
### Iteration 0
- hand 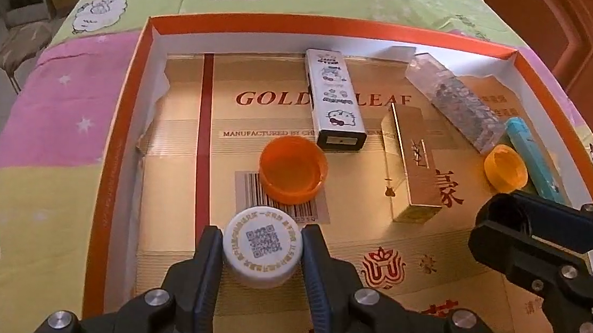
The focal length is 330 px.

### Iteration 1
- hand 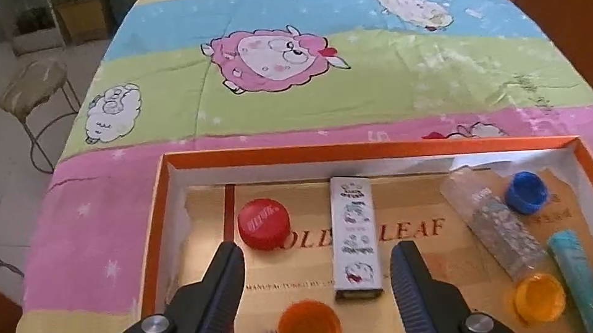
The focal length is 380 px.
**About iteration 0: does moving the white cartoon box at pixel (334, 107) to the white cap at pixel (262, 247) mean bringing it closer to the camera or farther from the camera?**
Closer.

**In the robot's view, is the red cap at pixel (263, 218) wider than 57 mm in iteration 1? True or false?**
False.

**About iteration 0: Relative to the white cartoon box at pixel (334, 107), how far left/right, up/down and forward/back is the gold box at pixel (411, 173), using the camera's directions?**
Right: 30 mm, down: 32 mm, back: 29 mm.

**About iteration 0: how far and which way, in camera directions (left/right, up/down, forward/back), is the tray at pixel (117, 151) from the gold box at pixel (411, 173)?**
Left: 130 mm, up: 10 mm, back: 6 mm.

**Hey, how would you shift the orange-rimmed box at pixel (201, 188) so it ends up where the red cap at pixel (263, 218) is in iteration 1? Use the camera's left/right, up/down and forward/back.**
Right: 43 mm, down: 14 mm, back: 23 mm.

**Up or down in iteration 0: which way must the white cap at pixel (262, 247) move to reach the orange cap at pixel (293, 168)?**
Up.

